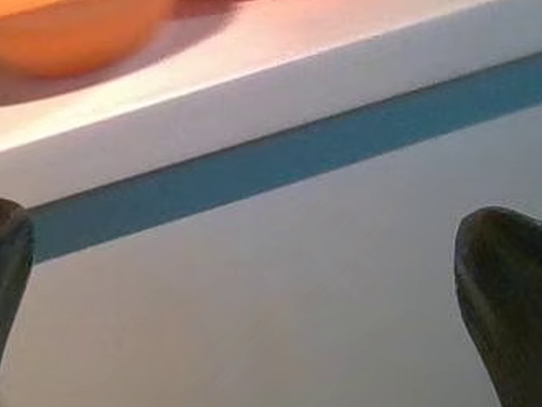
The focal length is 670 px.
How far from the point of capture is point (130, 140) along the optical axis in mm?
312

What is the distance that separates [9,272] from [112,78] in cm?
26.3

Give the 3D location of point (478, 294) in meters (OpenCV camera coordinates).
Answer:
(0.029, 0.013, 0.099)

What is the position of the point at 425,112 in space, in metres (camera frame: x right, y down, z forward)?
(0.078, -0.046, 0.353)

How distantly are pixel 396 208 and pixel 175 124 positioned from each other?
142 millimetres

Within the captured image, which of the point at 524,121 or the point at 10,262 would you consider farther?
the point at 524,121

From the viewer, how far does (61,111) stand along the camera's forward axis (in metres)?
0.316

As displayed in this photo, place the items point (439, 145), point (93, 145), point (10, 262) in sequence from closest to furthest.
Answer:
point (10, 262), point (93, 145), point (439, 145)

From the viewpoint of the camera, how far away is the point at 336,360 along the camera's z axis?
0.446 m

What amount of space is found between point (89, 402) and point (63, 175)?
177 mm

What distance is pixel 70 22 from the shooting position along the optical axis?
1.012 ft

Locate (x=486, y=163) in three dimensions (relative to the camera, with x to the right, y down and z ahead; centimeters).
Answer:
(11.7, -2.2, 38.4)

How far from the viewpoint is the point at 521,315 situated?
0.287 feet

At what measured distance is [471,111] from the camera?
14.21 inches

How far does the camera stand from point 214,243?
1.218 ft

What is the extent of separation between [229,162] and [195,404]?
18.3cm

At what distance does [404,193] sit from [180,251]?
12.8cm

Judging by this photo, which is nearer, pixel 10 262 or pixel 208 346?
pixel 10 262

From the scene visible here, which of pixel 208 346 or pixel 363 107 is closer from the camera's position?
pixel 363 107

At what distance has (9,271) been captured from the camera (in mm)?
87

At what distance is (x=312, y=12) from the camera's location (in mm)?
354

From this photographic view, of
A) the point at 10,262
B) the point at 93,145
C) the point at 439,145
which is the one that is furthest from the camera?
the point at 439,145
